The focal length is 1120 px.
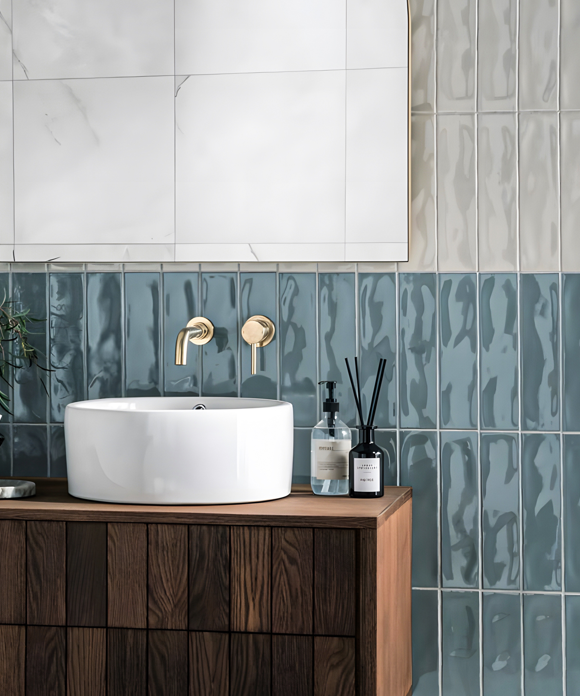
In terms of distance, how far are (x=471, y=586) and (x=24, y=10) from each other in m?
1.48

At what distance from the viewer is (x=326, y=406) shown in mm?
2139

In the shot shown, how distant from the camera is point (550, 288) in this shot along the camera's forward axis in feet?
7.29

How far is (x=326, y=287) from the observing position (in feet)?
7.45

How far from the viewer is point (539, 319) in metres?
2.22

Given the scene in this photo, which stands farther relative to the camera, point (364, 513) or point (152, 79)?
point (152, 79)

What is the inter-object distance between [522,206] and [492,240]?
8 cm

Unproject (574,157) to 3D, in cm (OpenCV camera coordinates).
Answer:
(55, -36, 222)

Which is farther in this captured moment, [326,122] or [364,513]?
[326,122]

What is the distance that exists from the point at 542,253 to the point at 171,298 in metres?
0.74

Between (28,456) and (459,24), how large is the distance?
4.03ft

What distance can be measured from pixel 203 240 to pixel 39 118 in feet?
1.40

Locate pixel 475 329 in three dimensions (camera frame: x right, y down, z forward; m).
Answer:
(0.36, -0.04, 2.24)

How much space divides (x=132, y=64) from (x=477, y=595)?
1.27 metres

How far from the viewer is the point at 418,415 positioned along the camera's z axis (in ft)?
7.37

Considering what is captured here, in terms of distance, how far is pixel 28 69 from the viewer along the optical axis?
2324mm

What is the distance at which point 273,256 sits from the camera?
2.27m

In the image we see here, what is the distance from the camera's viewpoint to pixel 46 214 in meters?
2.32

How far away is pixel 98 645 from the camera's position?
1.86 m

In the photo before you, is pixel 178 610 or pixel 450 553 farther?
pixel 450 553

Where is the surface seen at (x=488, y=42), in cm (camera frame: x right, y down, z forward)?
(38, -59, 224)
